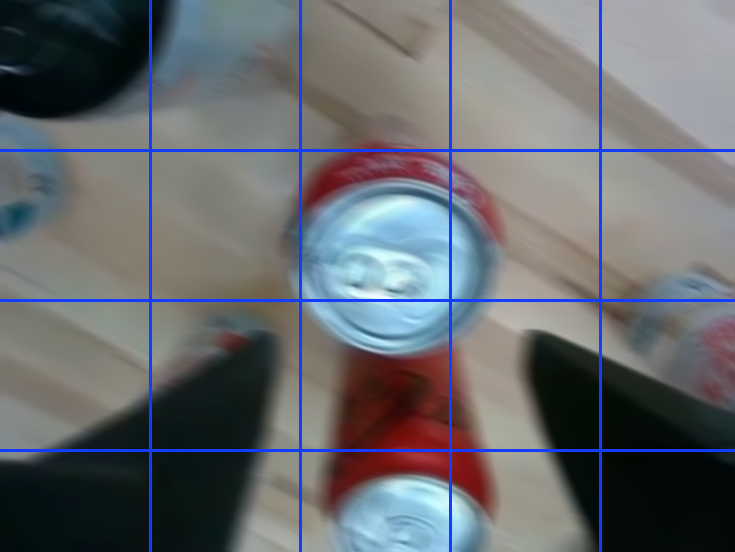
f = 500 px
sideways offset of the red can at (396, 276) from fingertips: 0.2 centimeters to the left.
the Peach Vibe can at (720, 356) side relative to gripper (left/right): Right.
